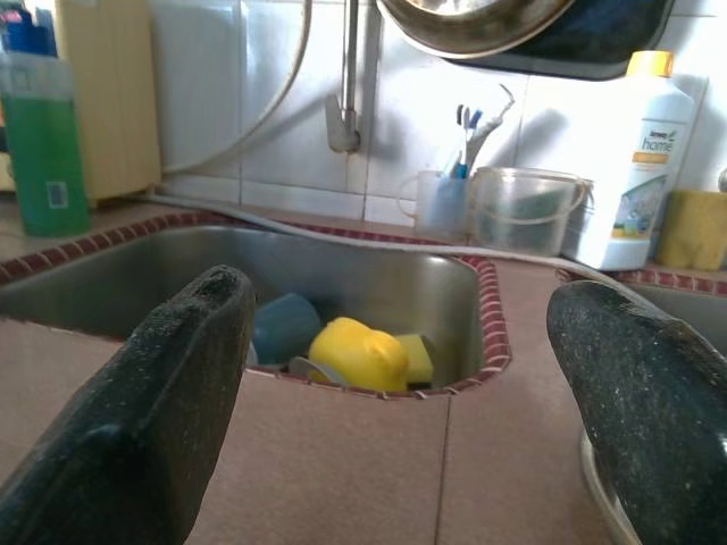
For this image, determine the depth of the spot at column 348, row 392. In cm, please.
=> Around 24.6 cm.
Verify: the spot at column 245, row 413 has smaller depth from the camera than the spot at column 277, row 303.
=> Yes.
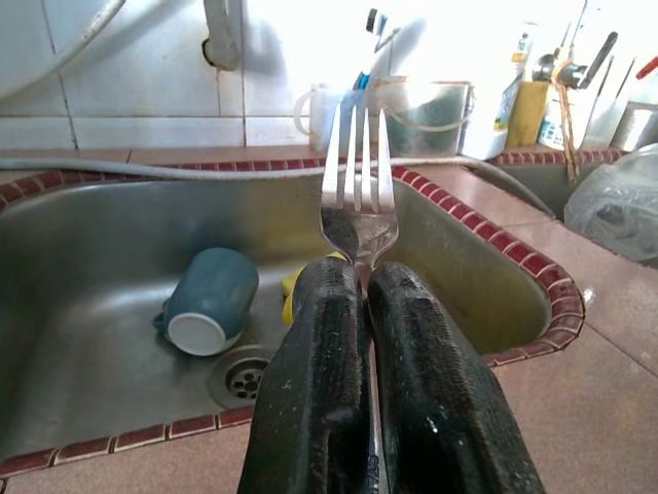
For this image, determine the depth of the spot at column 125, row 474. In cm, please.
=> Around 14.6 cm.
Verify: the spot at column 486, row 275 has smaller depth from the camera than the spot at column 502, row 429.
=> No.
